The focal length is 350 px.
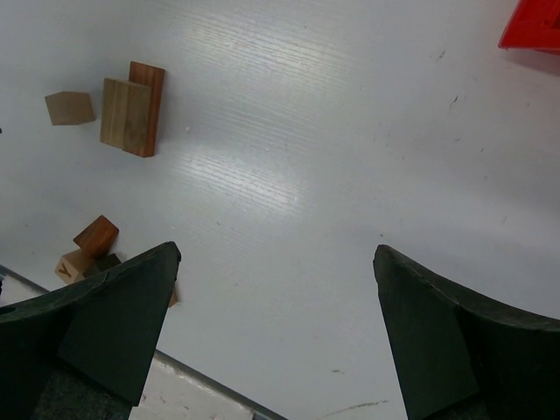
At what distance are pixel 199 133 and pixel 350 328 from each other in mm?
243

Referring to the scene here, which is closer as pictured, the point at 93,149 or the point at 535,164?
the point at 535,164

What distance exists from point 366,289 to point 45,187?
0.403m

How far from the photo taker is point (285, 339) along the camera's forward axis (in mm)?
365

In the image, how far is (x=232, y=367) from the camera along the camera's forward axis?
39.8cm

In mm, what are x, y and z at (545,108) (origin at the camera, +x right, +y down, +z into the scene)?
(188, -73, 247)

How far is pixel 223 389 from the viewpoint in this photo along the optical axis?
1.344 ft

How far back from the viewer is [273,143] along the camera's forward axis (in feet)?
1.043

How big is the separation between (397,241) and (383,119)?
4.18 inches

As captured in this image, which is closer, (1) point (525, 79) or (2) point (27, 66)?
(1) point (525, 79)

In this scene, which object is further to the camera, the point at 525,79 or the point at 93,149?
the point at 93,149

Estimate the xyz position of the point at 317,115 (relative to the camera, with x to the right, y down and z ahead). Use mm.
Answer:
(26, -81, 299)

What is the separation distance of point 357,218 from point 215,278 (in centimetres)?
16.9

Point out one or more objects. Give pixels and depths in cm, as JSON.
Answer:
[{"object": "red plastic bin", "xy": [534, 21], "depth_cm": 20.7}]

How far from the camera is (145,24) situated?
33.0 centimetres

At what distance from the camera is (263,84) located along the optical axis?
0.308 metres

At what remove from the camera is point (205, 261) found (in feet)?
1.226

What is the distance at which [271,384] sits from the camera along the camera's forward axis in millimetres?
386
